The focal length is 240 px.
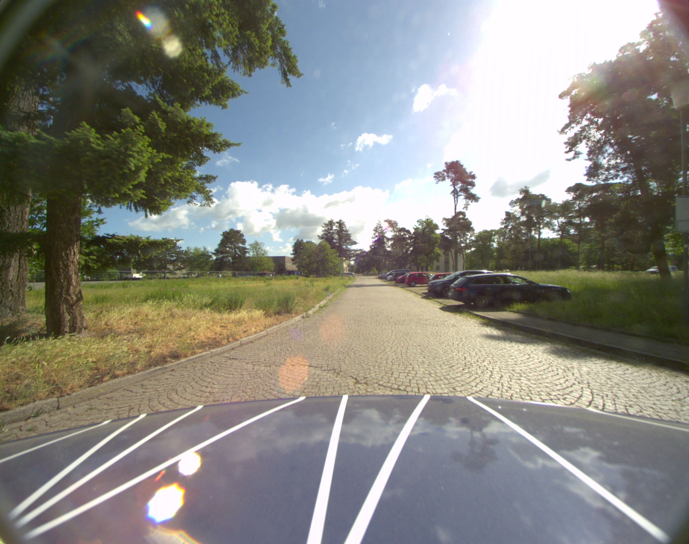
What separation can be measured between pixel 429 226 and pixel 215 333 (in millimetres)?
77267

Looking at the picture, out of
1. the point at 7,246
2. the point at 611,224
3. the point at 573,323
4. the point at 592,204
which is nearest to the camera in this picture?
the point at 7,246

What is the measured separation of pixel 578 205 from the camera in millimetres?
53307

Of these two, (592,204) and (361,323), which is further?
(592,204)

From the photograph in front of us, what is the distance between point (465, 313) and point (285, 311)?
719 cm

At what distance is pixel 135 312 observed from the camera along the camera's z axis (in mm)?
7932

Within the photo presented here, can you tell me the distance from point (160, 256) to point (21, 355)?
2.66m

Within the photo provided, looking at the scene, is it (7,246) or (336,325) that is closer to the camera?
(7,246)

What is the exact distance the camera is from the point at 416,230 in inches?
3007

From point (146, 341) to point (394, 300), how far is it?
11395 millimetres

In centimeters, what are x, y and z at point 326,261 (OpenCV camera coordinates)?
(-537, -347, 6520)

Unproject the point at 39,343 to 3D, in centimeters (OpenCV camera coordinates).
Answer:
(-580, 130, 458)

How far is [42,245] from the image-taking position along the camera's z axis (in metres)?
4.81

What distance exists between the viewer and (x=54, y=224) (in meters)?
4.17

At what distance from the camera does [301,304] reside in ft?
36.0

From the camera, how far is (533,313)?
325 inches

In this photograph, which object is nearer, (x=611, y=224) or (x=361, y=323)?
(x=361, y=323)

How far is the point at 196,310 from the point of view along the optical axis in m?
9.15

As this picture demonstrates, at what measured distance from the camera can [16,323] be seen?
539 cm

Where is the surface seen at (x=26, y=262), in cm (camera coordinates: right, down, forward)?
(-649, -25, 491)

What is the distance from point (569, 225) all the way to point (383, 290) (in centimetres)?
5690

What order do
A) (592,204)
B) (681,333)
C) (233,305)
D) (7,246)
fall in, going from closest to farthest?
(7,246) → (681,333) → (233,305) → (592,204)

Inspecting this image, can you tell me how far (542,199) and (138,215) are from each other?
70.1 meters
